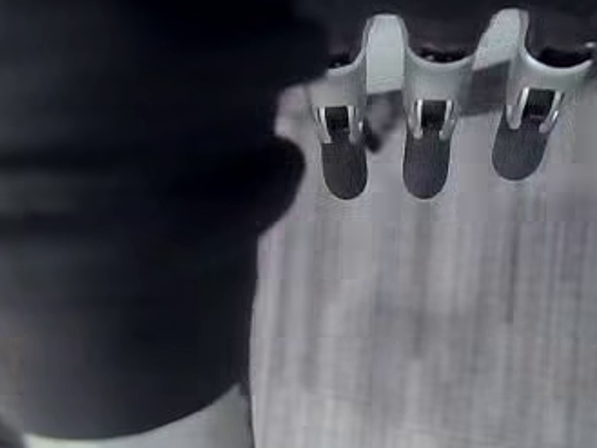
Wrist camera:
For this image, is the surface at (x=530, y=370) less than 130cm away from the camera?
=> yes
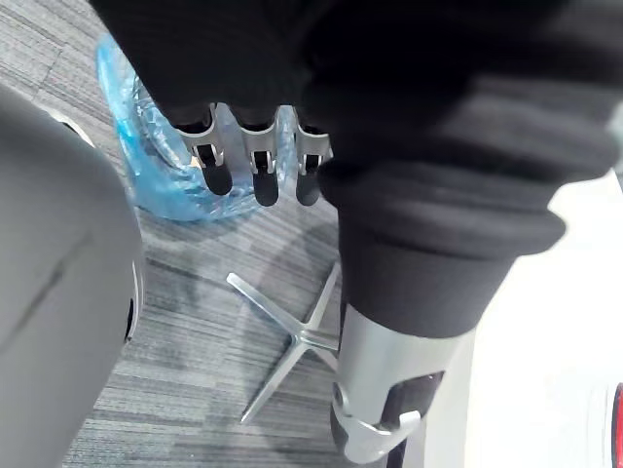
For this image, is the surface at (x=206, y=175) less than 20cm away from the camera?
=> yes
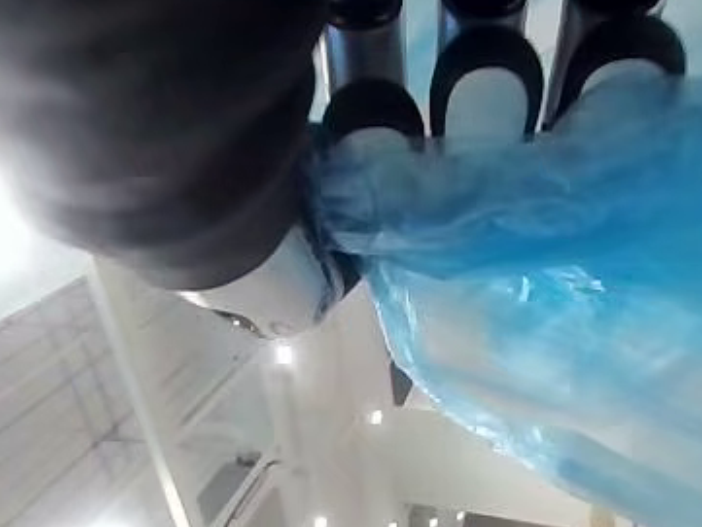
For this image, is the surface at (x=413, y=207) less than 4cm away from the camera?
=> no
